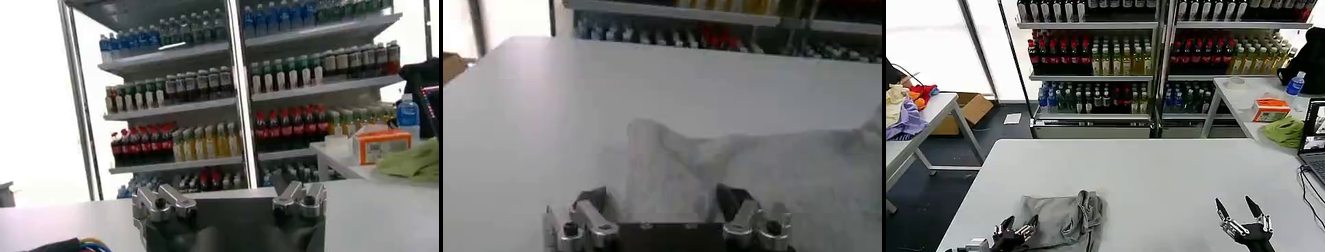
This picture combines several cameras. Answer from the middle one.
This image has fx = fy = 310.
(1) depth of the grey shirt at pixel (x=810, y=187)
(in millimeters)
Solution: 239 mm
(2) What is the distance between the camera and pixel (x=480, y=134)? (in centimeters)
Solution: 27.5 cm
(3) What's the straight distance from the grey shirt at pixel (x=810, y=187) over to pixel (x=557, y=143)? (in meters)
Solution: 0.214 m
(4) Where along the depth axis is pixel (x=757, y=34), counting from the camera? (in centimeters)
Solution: 147.7 cm
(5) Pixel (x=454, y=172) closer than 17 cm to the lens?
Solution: no
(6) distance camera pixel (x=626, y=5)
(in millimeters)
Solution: 1185 mm
